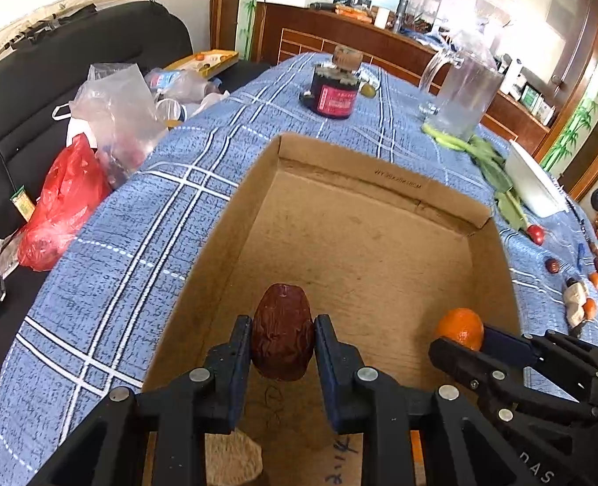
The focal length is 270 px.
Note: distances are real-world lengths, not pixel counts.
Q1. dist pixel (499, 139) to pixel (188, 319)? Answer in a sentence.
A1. The vector from pixel (499, 139) to pixel (188, 319) has a length of 25.8 in.

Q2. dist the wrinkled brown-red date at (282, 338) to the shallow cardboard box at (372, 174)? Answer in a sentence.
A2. The vector from the wrinkled brown-red date at (282, 338) to the shallow cardboard box at (372, 174) has a length of 6.1 in.

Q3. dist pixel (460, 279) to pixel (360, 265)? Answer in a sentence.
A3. The vector from pixel (460, 279) to pixel (360, 265) has a length of 3.7 in.

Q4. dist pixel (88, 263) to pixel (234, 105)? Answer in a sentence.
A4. The vector from pixel (88, 263) to pixel (234, 105) has a length of 8.7 in.

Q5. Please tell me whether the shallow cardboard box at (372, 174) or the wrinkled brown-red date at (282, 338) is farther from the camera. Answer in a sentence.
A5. Comparing the shallow cardboard box at (372, 174) with the wrinkled brown-red date at (282, 338), the object at greater depth is the shallow cardboard box.

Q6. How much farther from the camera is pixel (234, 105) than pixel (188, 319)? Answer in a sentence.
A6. Relative to pixel (188, 319), pixel (234, 105) is further back by 5.9 in.

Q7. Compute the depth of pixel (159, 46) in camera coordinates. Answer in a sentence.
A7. The estimated depth of pixel (159, 46) from the camera is 28.6 in.

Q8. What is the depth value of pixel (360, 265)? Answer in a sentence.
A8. Pixel (360, 265) lies at roughly 7.2 in from the camera.

